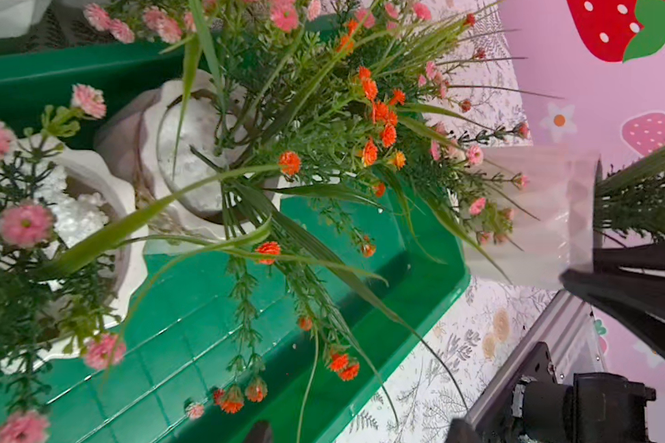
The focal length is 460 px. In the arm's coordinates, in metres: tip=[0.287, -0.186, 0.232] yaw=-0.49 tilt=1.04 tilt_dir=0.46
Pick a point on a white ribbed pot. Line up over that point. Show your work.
White ribbed pot: pixel (88, 172)
Spot straight below the gripper: (77, 370)
Gap right in the image ≈ -0.027 m (measured parallel to the ground, though from here the point appears right of the landing spot)
Gap up in the image ≈ 0.080 m
Image right, in the arm's axes = (cos(yaw), sin(yaw)) = (cos(-0.49), sin(-0.49)) = (0.882, -0.471)
Image up, in the arm's axes = (-sin(yaw), cos(yaw)) = (0.471, 0.882)
Move = gap right × image right + gap up × image up = -0.027 × (0.882, -0.471) + 0.080 × (0.471, 0.882) = (0.014, 0.083) m
New position = tip + move = (0.287, -0.186) + (0.014, 0.083) = (0.301, -0.103) m
Distance to move = √(0.014² + 0.083²) = 0.084 m
Lined up before the move (within 0.02 m)? 0.084 ≥ 0.02, so no
